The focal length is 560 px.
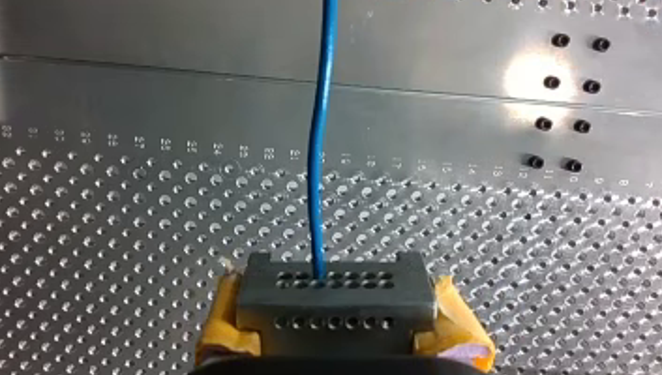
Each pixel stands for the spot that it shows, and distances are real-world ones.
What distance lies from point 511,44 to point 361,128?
12.5 cm

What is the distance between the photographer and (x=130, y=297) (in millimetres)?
469

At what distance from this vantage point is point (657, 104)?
435 millimetres

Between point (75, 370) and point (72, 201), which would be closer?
point (72, 201)

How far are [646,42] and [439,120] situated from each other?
0.158m

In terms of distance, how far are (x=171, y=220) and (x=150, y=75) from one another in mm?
113

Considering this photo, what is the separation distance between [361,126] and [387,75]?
4.2 cm

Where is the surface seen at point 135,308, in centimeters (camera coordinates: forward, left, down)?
(47.2, 16.5, 10.2)

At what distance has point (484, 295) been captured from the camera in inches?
18.67

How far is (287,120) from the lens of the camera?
1.423ft

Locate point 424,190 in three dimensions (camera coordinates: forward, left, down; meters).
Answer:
(0.449, -0.075, 0.002)

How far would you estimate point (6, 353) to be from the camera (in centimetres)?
48.0

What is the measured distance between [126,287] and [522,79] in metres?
0.355

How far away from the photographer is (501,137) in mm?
440

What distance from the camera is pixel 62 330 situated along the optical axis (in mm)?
476

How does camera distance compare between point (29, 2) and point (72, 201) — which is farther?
point (72, 201)

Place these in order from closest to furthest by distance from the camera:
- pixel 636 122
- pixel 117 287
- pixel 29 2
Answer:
pixel 29 2 → pixel 636 122 → pixel 117 287

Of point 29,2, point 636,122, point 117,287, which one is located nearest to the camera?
point 29,2

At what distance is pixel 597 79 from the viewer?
1.410 ft

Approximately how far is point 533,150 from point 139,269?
33.1cm

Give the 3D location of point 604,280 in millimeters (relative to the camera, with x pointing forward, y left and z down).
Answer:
(472, -228, 78)

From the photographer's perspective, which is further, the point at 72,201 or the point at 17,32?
the point at 72,201

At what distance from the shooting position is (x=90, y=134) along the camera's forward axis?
17.09 inches
